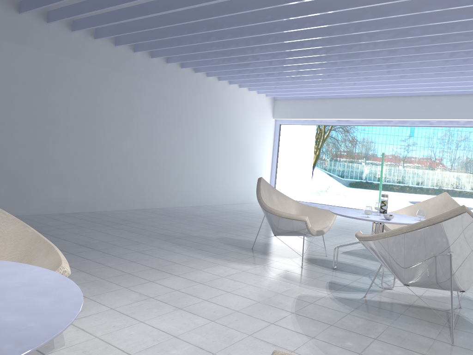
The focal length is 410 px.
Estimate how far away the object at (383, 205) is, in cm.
353.3
